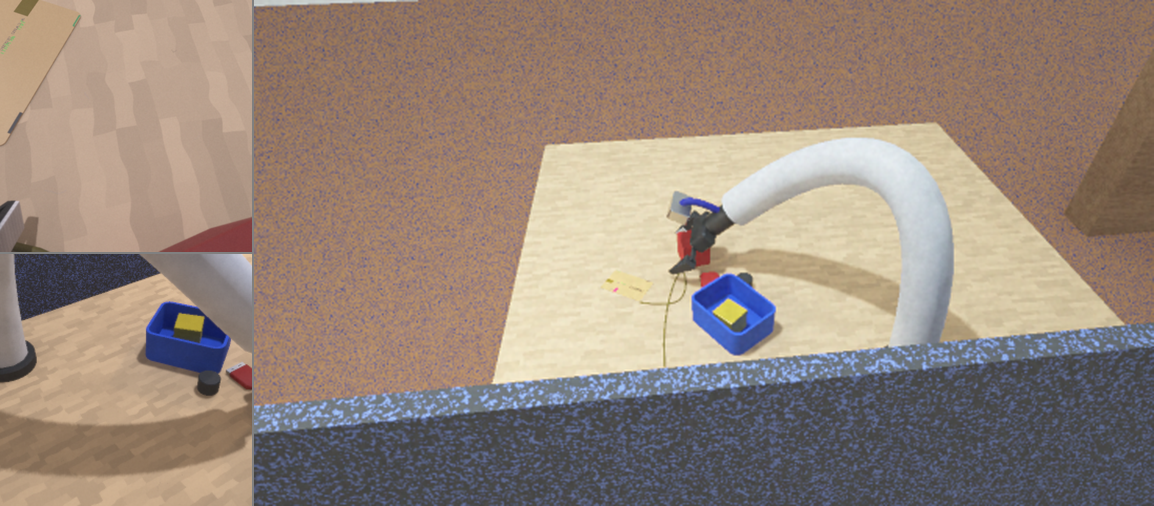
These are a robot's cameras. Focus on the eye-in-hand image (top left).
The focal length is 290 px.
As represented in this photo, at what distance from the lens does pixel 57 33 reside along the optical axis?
0.159 metres

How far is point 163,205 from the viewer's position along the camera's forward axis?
0.406ft

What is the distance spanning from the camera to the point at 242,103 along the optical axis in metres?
0.144

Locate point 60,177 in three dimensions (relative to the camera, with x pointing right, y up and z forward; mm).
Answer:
(-29, -23, 129)

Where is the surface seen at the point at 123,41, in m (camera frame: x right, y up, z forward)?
(-0.002, 0.047, 0.159)

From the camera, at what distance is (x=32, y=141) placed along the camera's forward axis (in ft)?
0.444

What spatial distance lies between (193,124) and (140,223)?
5.3cm

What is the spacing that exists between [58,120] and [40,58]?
0.037m

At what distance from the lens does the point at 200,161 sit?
0.132 metres

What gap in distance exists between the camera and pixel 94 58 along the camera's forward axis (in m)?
0.154

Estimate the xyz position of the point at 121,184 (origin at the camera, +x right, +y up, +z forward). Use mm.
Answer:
(-2, -26, 127)

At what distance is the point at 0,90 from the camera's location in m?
0.145

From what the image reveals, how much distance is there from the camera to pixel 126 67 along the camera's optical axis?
15.2cm

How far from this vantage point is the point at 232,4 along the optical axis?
17.1 cm
